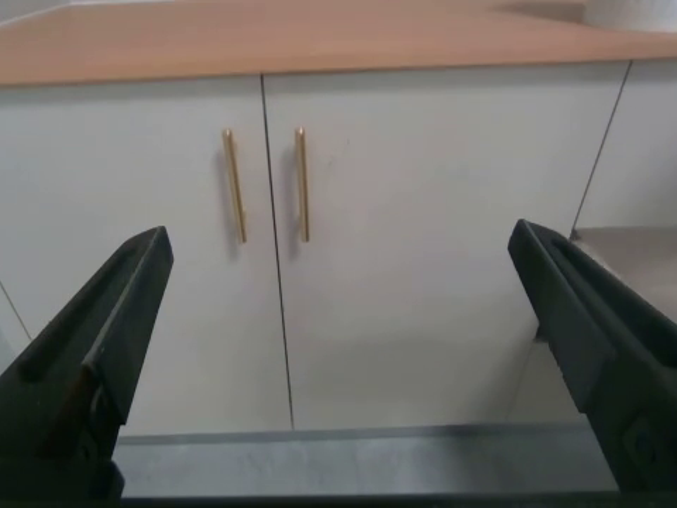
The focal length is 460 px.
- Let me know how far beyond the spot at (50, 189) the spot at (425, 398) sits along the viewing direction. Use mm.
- ~294 mm
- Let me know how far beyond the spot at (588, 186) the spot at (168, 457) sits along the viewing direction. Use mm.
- ~315 mm
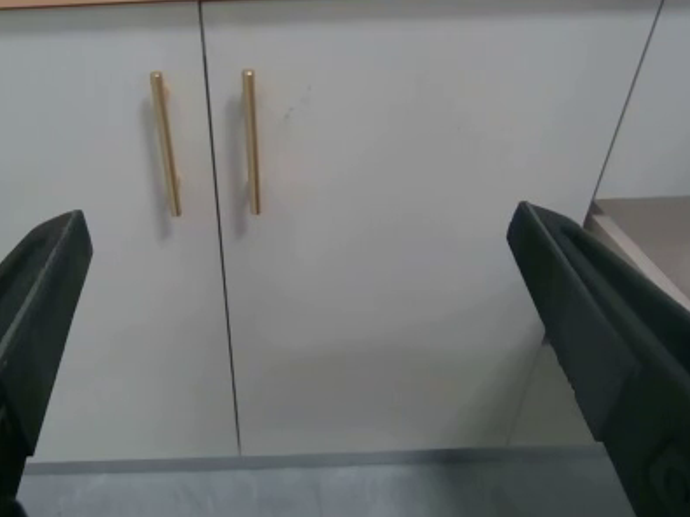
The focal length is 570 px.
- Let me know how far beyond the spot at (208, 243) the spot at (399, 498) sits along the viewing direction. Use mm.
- ~328 mm
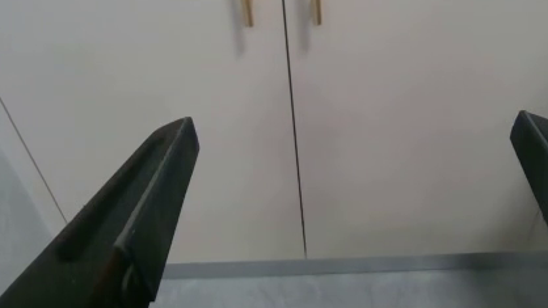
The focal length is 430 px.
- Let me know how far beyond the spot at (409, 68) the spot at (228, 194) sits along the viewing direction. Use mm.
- ~157 mm
